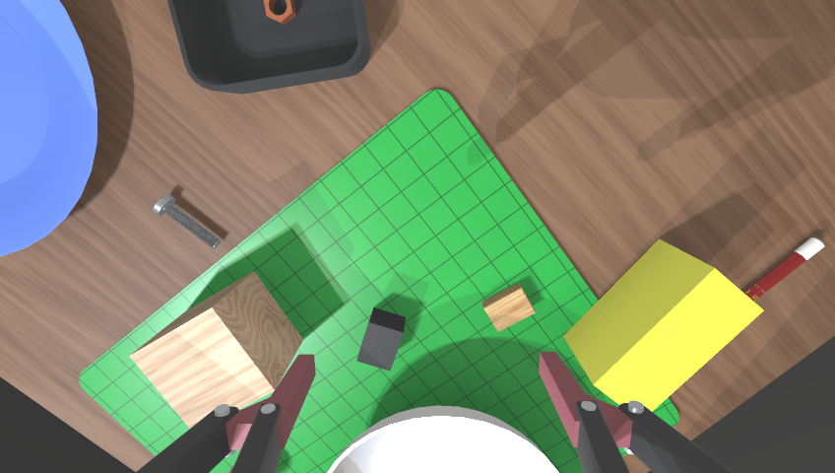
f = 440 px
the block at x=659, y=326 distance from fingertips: 15 cm.
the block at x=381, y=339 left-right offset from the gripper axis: 3 cm left.
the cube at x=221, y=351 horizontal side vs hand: Left.
